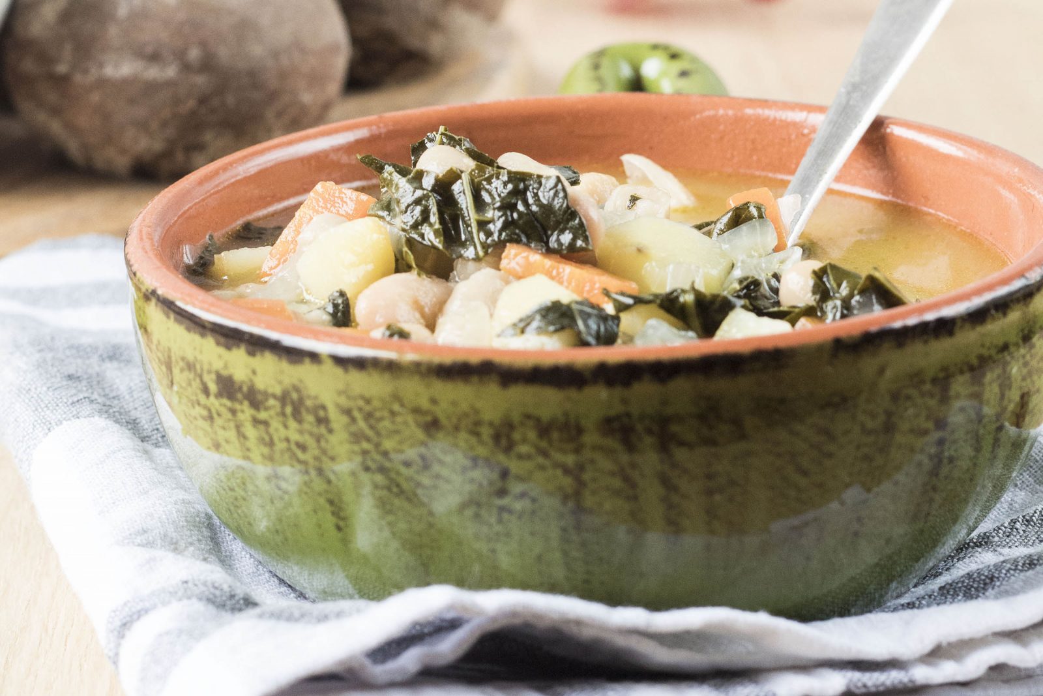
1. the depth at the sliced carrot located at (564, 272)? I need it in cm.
27.7 cm
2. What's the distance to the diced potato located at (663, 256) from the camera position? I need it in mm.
281 mm
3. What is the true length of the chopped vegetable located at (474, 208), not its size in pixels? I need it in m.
0.033 m
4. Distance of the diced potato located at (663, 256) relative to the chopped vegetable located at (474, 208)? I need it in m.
0.032 m
